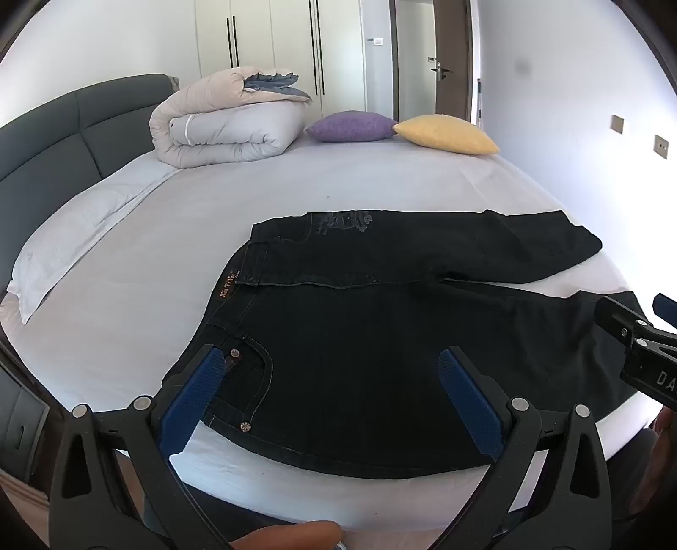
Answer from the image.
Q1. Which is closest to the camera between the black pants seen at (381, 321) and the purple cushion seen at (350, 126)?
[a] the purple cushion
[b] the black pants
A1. b

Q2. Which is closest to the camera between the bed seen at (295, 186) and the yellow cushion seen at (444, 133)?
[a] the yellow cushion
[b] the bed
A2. b

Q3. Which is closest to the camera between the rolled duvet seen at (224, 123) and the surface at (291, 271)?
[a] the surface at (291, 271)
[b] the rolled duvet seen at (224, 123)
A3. a

